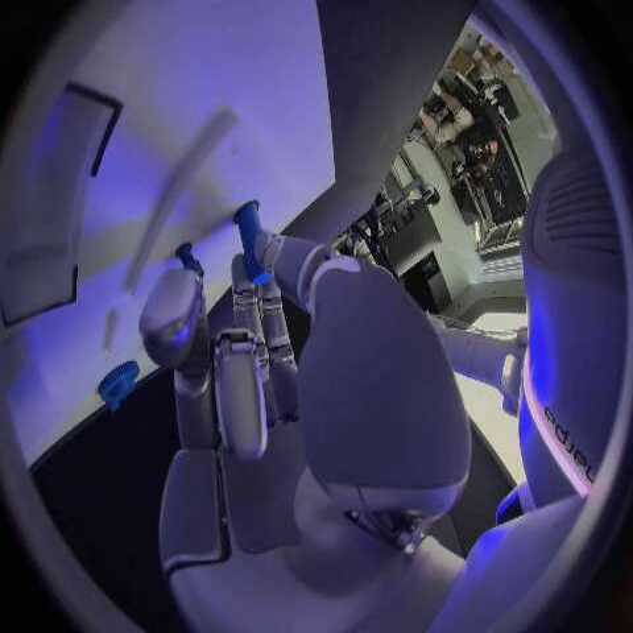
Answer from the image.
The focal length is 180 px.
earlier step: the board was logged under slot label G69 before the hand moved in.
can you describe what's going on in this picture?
a pale robotic hand with jointed fingers is seen up close through a round, fisheye-style view, next to a white surface with blue pieces on it. everything on the left is washed in a purple-blue light, and a cluttered room shows in the upper right.

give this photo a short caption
robot hand beside blue pieces on a white surface

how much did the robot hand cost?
i can't tell its price from a photo.

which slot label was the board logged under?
it was logged under slot label G69.

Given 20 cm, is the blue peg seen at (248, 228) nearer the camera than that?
Yep

